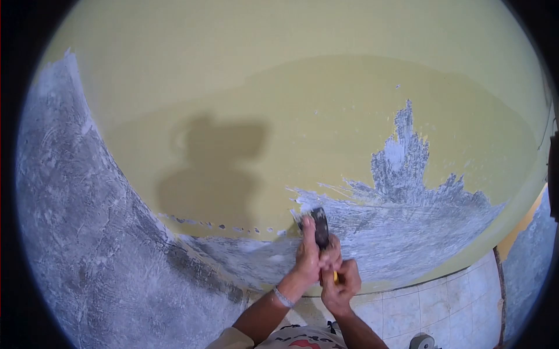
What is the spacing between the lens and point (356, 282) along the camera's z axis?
11.13 inches

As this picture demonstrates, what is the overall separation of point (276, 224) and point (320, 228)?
10.5cm

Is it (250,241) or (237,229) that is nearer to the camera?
(237,229)

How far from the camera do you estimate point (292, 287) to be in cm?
31.2

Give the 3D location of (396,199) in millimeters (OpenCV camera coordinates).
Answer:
(202, 45, 295)

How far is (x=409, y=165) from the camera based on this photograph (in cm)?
23.6

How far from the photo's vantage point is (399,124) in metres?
0.19

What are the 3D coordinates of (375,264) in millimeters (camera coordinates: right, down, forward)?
(330, 341, 573)

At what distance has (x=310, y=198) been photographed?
30.6 cm

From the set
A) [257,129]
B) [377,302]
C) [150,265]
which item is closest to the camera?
[257,129]

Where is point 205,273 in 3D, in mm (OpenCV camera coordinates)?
(-407, 475, 709)

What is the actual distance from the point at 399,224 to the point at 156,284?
746 millimetres

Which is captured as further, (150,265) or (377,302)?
(377,302)

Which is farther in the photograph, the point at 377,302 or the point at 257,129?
the point at 377,302

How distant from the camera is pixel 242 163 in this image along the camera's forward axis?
0.27 meters

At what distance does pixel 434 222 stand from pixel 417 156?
29.1 centimetres

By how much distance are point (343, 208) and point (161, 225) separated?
0.56 metres

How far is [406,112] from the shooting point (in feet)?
0.58

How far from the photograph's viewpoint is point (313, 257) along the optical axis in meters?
0.30

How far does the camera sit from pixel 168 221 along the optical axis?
1.503ft

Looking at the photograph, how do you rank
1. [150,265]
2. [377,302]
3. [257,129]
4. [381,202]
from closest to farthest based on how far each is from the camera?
1. [257,129]
2. [381,202]
3. [150,265]
4. [377,302]

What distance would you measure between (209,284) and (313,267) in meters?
0.73

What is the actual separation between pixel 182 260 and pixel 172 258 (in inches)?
2.61
